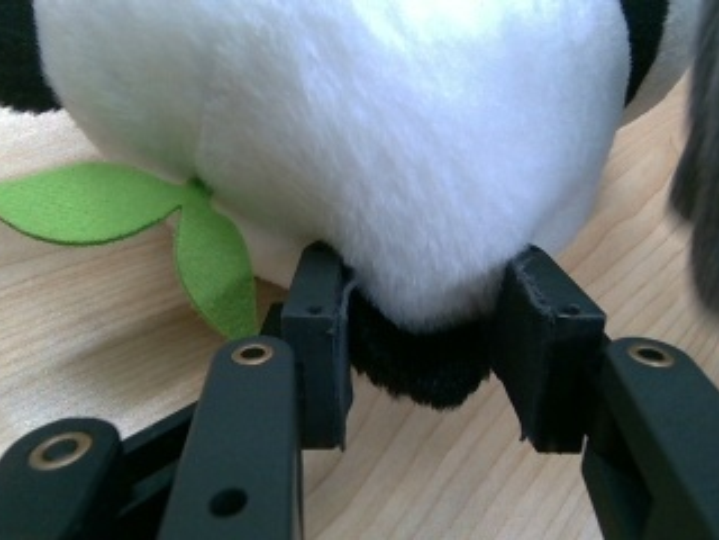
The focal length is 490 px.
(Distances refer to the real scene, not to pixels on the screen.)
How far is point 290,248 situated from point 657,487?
0.248 feet

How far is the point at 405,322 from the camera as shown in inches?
3.69

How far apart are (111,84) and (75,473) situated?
0.080 m

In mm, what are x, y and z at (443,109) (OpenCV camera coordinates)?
(16, -30, 90)

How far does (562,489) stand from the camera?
0.149 m

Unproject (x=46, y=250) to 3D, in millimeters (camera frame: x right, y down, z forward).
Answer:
(-85, -5, 132)

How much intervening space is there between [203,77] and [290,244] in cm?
3.7

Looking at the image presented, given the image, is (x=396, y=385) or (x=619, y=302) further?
(x=619, y=302)

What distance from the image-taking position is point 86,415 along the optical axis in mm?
116

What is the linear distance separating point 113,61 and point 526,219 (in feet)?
0.286

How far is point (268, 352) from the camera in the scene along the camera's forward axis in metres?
0.072

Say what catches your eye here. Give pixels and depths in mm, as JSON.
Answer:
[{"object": "green felt leaf", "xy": [120, 212], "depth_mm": 93}]

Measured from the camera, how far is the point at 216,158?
10.5 cm

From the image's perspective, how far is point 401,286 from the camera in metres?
0.090

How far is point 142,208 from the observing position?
96 mm

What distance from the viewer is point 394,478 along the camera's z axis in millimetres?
133

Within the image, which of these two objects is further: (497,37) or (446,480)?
(446,480)
